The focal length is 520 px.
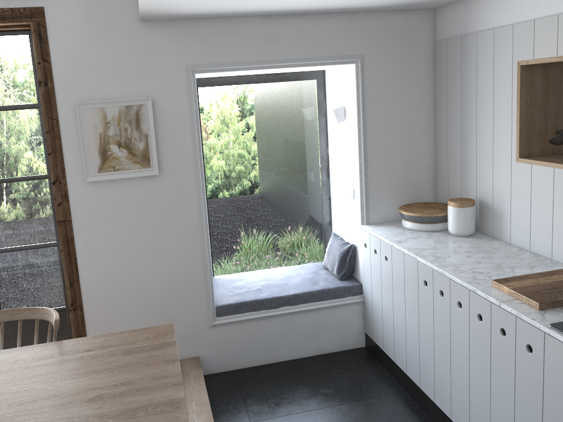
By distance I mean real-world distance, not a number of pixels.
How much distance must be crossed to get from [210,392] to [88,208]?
4.51ft

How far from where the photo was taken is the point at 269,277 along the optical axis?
387 cm

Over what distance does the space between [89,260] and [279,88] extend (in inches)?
71.6

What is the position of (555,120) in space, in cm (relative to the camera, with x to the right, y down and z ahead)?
(125, -41, 243)

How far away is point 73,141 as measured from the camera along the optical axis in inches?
118

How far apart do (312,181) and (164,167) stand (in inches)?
52.1

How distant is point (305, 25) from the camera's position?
323cm

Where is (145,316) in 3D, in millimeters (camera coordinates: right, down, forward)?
(-869, 676, 3331)

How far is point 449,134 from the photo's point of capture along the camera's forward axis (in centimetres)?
344

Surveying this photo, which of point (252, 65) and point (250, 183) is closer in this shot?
point (252, 65)

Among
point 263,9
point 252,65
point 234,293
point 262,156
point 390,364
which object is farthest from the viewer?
point 262,156

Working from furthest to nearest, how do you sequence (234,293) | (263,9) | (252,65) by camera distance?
1. (234,293)
2. (252,65)
3. (263,9)

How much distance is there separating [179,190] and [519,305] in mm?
1973

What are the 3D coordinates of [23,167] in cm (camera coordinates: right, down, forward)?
(-157, -27, 309)

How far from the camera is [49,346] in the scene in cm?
205

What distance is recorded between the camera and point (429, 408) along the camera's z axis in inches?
117

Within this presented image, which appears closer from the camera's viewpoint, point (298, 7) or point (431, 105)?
point (298, 7)

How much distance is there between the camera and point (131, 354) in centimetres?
195

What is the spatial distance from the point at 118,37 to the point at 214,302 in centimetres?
176

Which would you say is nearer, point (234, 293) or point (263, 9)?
point (263, 9)

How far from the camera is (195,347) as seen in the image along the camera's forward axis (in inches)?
136

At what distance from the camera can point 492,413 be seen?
2.40m

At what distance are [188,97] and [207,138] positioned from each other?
0.69 meters
